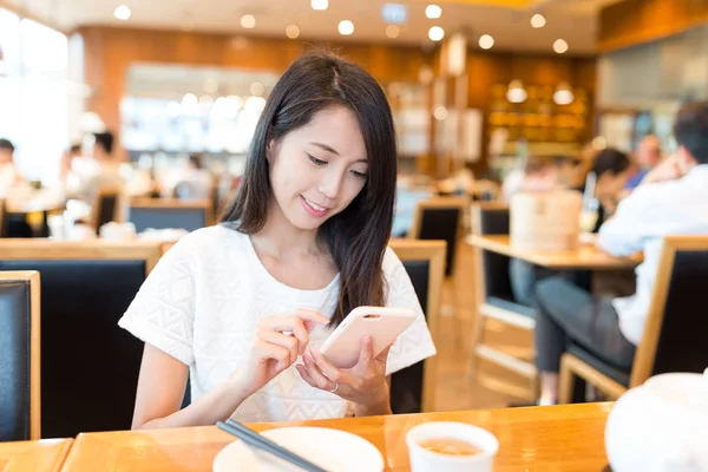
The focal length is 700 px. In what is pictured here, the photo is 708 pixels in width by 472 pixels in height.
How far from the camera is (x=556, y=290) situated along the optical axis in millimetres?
2850

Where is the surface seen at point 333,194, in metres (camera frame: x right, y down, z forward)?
(-0.04, -0.07, 1.22)

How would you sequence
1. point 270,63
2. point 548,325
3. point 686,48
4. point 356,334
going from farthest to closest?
point 270,63 > point 686,48 > point 548,325 > point 356,334

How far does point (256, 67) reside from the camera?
475 inches

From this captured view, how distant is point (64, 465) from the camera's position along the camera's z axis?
0.79m

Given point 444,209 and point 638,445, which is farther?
point 444,209

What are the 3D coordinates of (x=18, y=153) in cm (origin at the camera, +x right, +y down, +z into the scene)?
(-435, -106, 912)

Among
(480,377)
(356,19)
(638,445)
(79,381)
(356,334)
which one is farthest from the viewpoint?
(356,19)

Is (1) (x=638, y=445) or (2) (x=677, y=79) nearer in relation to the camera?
(1) (x=638, y=445)

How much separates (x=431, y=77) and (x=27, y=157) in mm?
6774

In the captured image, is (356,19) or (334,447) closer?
(334,447)

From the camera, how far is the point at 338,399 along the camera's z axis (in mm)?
1306

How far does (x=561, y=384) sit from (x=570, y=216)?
68cm

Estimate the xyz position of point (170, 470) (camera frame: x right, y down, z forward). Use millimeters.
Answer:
(-210, 268, 803)

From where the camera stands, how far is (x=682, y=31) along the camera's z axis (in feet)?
23.3

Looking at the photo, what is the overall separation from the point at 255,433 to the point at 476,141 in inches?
477

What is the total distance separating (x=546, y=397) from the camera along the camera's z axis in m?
2.96

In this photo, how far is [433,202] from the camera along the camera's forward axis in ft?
13.6

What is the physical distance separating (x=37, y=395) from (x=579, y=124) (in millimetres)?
13556

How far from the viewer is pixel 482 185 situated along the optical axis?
998 cm

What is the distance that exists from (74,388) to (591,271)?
2.39m

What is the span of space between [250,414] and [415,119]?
38.9 ft

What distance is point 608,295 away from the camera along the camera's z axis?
3.30 metres
